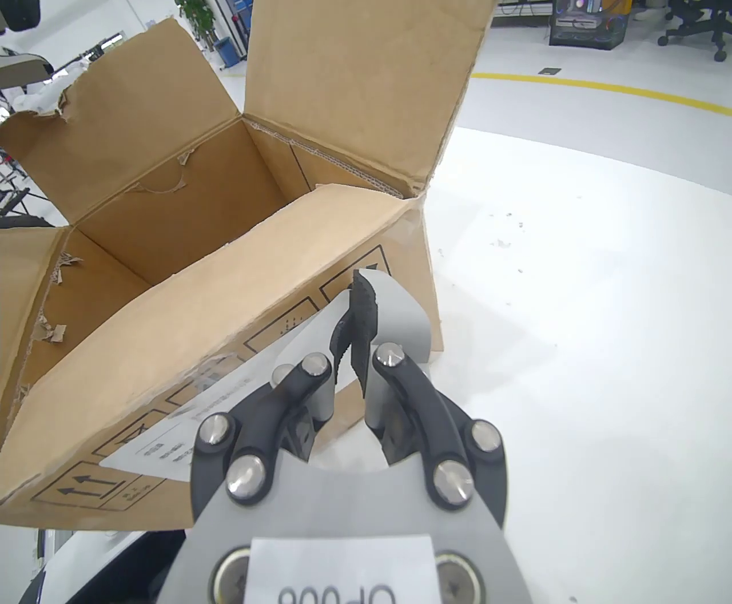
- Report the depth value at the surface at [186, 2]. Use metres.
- The surface at [186, 2] sits about 4.187m away.
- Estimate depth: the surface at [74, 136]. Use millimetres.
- Around 267mm.
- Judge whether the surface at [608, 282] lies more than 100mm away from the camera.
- Yes.
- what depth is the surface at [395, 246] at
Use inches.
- It's 5.2in away.
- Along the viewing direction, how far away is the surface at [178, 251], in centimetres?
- Roughly 35.1cm.
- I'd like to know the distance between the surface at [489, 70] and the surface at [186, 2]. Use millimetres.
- Approximately 5536mm.
